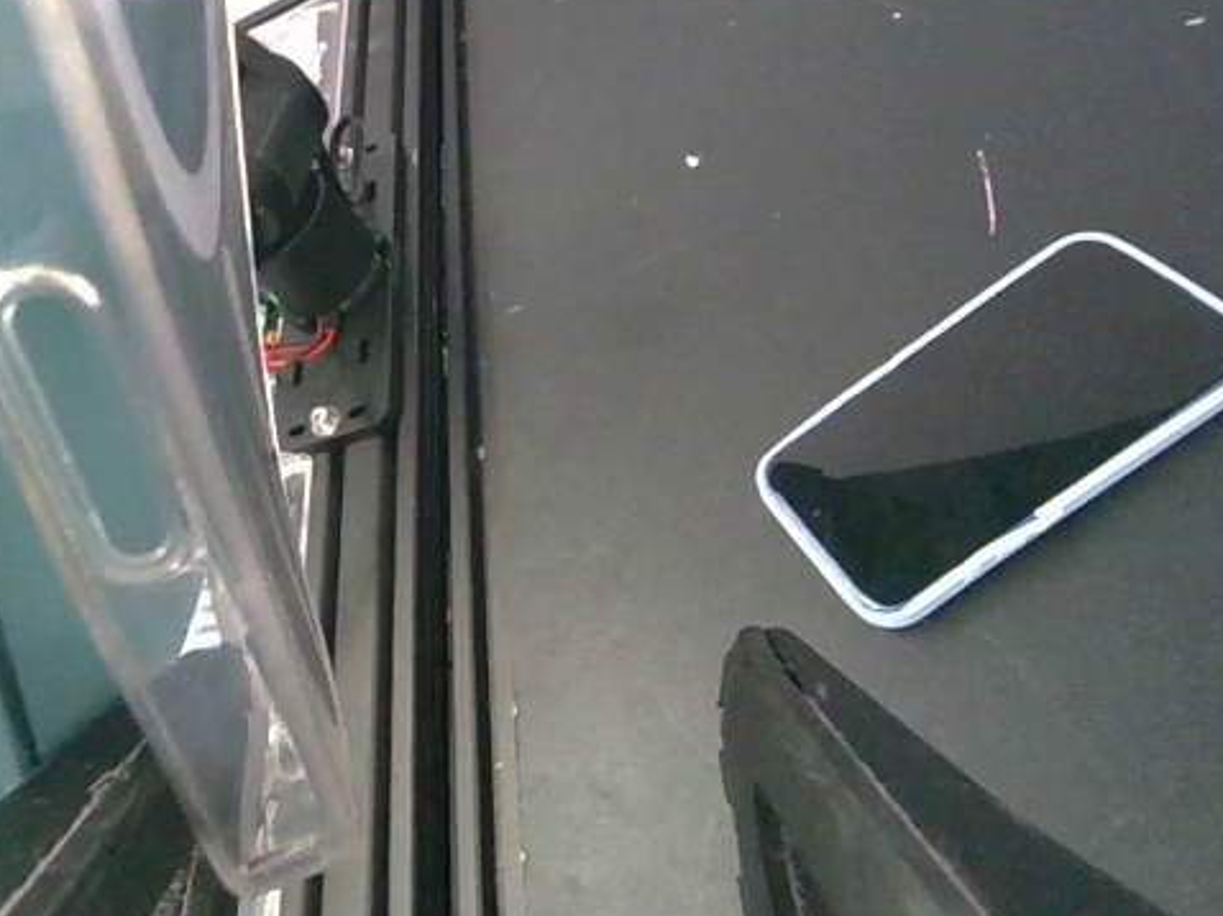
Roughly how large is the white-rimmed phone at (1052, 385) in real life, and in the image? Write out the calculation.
Actual size: about 15.4 cm
Edge pixels: (808, 555), (1195, 286)
Size in the image = sqrt((1195 - 808)^2 + (555 - 286)^2) = 471 px
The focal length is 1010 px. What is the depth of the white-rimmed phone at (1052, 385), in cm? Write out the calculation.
Distance = focal length * actual size / size in the image = 1010 * 15.4 / 471 = 33.0 cm
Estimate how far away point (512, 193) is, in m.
0.525
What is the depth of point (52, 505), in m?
0.067
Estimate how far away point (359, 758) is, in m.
0.394
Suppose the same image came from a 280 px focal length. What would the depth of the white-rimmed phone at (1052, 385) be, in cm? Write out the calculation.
Distance = focal length * actual size / size in the image = 280 * 15.4 / 471 = 9.2 cm
